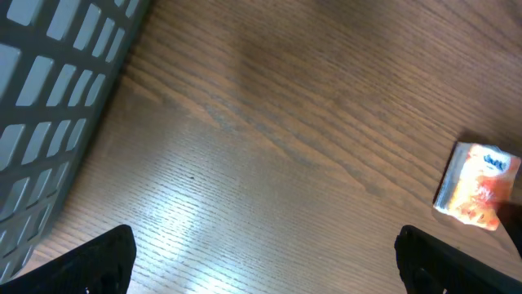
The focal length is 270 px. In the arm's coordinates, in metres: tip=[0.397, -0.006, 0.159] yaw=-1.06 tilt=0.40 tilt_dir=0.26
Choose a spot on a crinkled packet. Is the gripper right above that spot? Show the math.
Crinkled packet: at (483, 167)
Where the gripper would land: (244, 170)
Offset right in the image ≈ 0.230 m
Offset up in the image ≈ 0.007 m
Image right, in the arm's axes = (cos(yaw), sin(yaw)) = (cos(-1.06), sin(-1.06)) = (0.489, -0.872)
Image up, in the arm's axes = (-sin(yaw), cos(yaw)) = (0.872, 0.489)
Move = offset right · image right + offset up · image up = 0.230 · (0.489, -0.872) + 0.007 · (0.872, 0.489) = (0.119, -0.197) m
Target = tip + move = (0.397, -0.006) + (0.119, -0.197) = (0.516, -0.203) m
Length of the move = √(0.119² + (-0.197)²) = 0.230 m
Lined up (within 0.02 m)? 0.230 ≥ 0.02, so no
